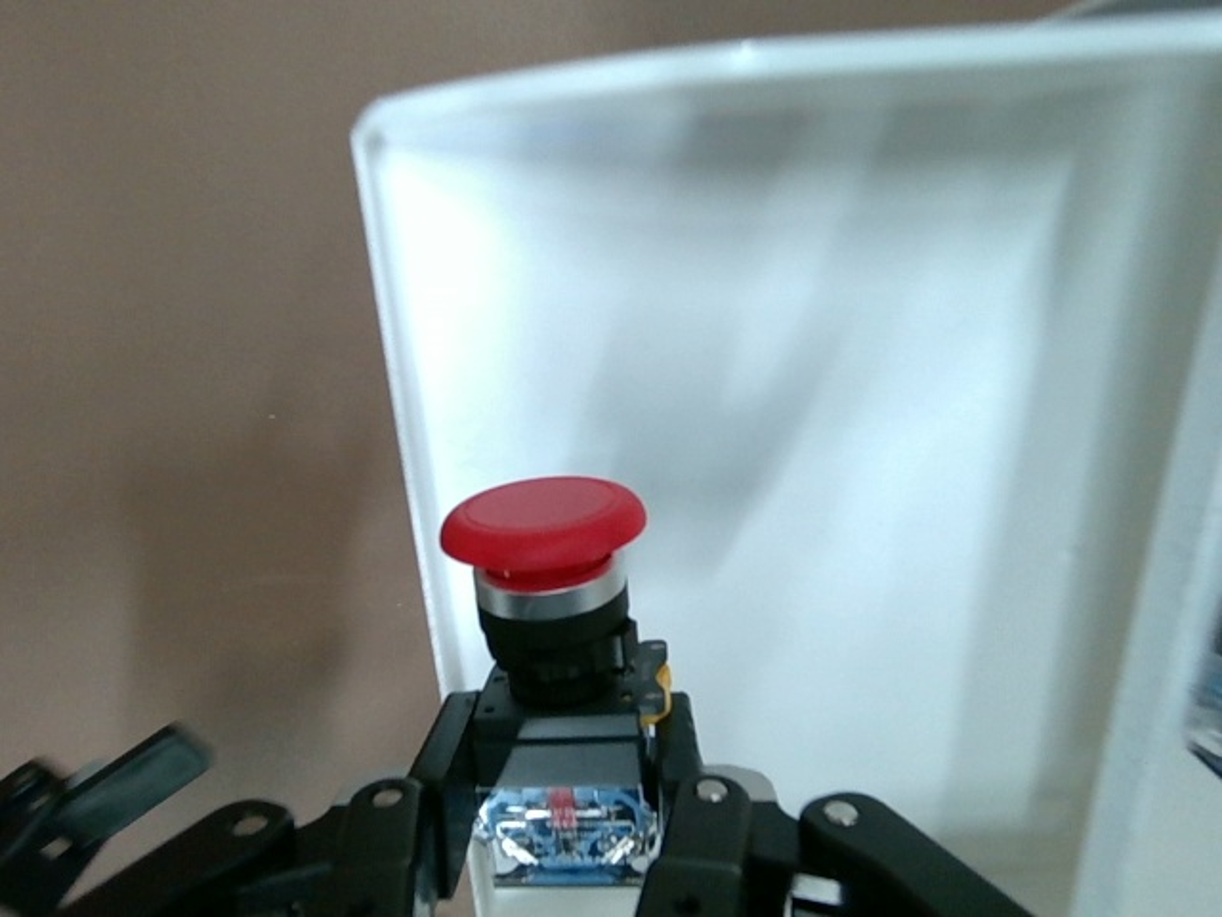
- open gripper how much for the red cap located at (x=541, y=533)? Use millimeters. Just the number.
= 40
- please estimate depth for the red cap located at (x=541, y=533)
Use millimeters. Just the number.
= 140
